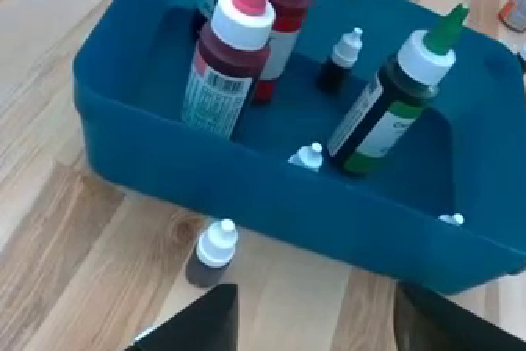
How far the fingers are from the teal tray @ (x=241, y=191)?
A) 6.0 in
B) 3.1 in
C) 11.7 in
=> A
